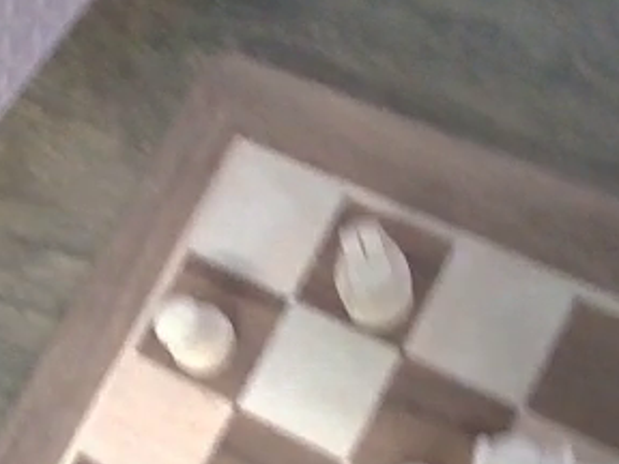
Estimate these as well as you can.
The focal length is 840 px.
**Question:** Give the depth of the point at (581, 381) relative to the camera. Report lengths in centimetres.
**Answer:** 19.3 centimeters

**Question:** What's the z-distance of the point at (138, 361) from the camera (centimetres)?
**Answer:** 21.1 centimeters

**Question:** Give me the range from the camera to the point at (140, 265). Report lengths in centimetres.
**Answer:** 22.0 centimeters

**Question:** Distance of the point at (523, 245) from the lens (centimetres)?
**Answer:** 20.5 centimeters

**Question:** the depth at the point at (448, 400) (centimetres)?
**Answer:** 19.6 centimeters

**Question:** How far is the point at (342, 155) from where the picture was taken (centimetres)?
**Answer:** 22.1 centimeters

**Question:** Is the point at (289, 409) in excess of 30 centimeters from the lens? (yes/no)
**Answer:** No

